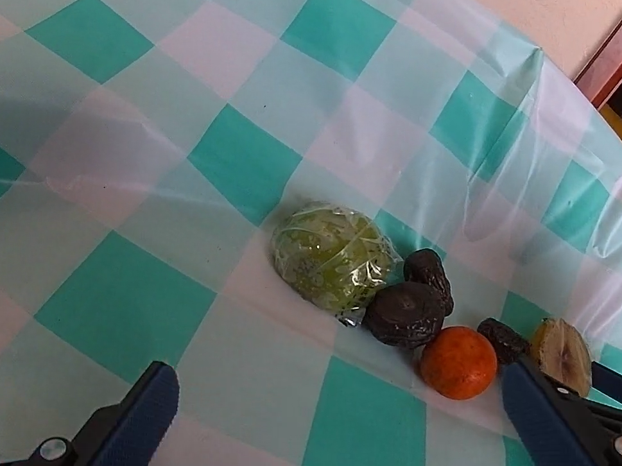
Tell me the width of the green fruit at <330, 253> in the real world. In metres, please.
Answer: Something like 0.057 m.
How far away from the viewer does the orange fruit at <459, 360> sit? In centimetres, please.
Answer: 18.0 cm or so.
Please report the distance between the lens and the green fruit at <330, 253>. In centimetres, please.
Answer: About 18.5 cm from the camera.
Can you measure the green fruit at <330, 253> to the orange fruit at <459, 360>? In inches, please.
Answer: It comes to 3.2 in.
